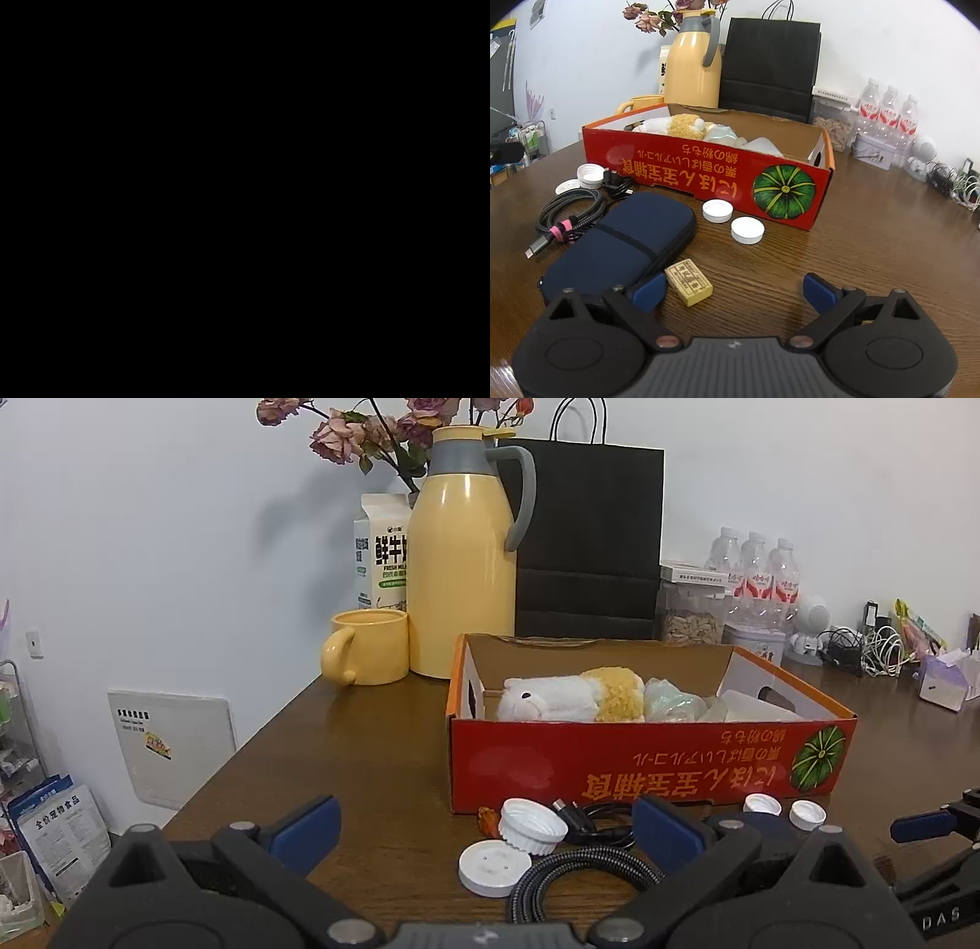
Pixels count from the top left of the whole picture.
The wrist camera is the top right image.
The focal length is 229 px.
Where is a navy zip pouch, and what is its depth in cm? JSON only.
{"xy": [622, 244], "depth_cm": 14.1}
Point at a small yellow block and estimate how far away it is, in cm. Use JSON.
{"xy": [689, 282], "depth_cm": 14.8}
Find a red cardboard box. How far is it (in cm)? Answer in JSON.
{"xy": [704, 171], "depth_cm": 22.6}
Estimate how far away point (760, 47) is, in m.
0.46
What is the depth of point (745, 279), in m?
0.17
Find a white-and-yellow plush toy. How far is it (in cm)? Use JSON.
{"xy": [686, 122], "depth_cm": 28.5}
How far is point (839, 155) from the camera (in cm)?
49.4
